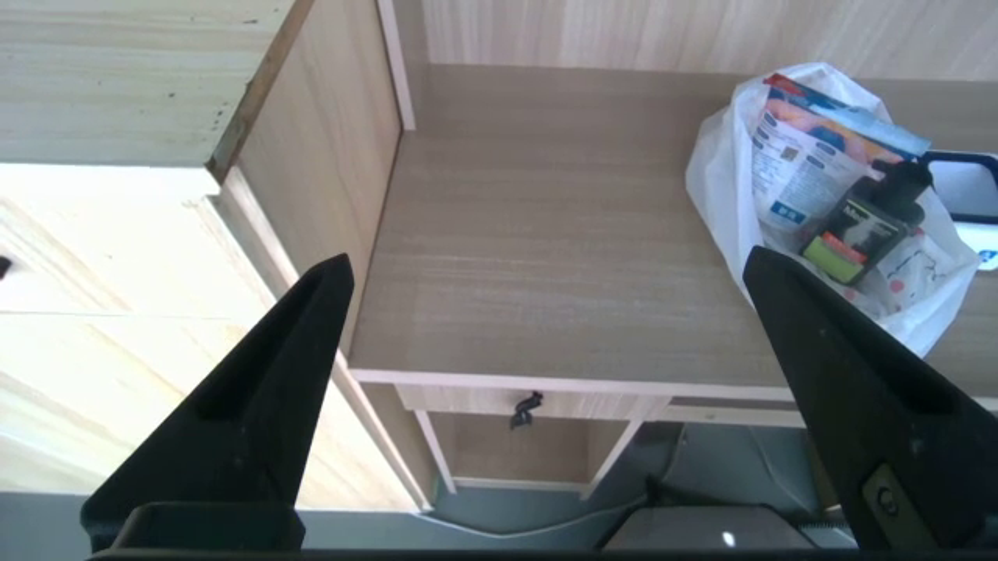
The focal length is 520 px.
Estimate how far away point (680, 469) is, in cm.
109.7
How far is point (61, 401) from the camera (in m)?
0.552
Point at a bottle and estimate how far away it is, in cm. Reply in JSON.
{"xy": [875, 217], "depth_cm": 45.3}
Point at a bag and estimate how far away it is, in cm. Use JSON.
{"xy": [916, 321], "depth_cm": 38.6}
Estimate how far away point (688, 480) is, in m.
1.085
